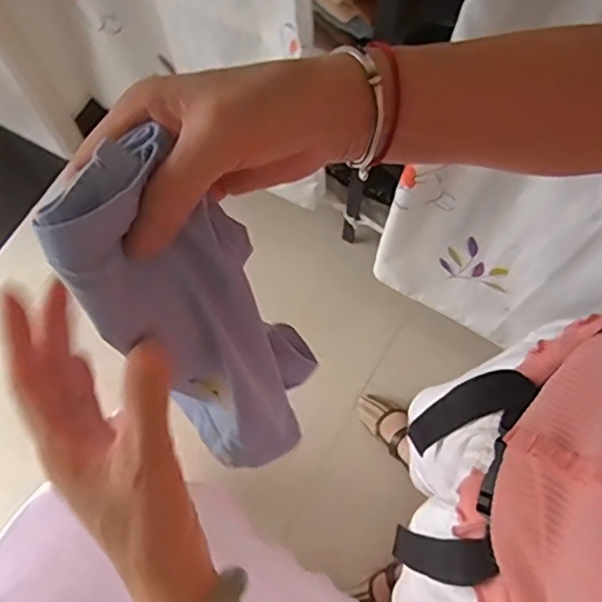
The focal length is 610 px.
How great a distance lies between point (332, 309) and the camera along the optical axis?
1462 mm

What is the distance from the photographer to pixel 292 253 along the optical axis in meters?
1.472

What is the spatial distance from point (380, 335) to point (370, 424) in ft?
0.735

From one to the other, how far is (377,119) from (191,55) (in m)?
0.957

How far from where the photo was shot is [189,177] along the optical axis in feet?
0.785

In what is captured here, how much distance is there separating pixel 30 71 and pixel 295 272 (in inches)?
28.61

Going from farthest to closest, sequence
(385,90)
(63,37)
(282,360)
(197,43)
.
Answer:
(63,37)
(197,43)
(282,360)
(385,90)

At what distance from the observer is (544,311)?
44.51 inches

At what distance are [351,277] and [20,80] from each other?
2.771 feet

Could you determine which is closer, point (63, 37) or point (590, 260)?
point (590, 260)

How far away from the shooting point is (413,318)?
4.665 ft

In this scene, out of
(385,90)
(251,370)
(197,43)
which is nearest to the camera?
(385,90)

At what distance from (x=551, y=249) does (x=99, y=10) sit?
2.917 feet

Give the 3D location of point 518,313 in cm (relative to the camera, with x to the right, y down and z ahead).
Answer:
(42.1, 2.4, 117.5)

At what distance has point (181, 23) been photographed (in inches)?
41.89

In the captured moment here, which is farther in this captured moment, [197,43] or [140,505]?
[197,43]

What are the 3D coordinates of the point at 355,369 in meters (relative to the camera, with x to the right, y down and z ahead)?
(0.129, 0.161, 1.438)

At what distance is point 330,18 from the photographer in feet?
2.948

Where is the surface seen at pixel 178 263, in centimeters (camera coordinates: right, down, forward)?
(-5.2, -1.6, 26.0)

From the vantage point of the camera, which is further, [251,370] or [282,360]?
[282,360]

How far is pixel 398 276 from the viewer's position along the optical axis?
127.0 cm

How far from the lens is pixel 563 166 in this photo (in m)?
0.343

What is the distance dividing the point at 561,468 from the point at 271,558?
808mm
